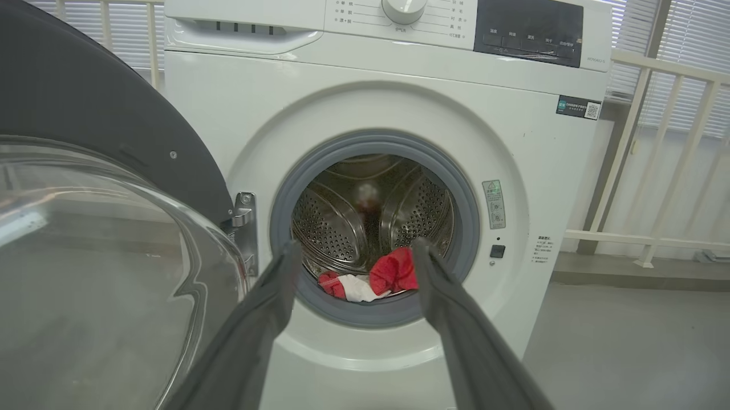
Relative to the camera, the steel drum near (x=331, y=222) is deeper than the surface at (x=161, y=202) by 0.606 meters.
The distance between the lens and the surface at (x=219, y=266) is 0.263 meters.
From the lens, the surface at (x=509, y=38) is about 0.357 meters away.
